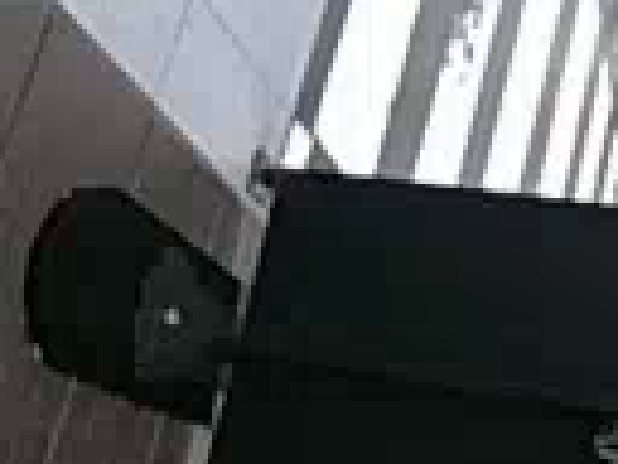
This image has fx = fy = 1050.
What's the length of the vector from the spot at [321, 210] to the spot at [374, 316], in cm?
7.4
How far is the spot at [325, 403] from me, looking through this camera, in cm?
54.7
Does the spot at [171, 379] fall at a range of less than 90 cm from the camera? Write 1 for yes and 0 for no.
1
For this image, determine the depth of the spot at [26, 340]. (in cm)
40.3
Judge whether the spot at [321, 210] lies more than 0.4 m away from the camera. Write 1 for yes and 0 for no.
1
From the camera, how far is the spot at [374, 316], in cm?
56.0
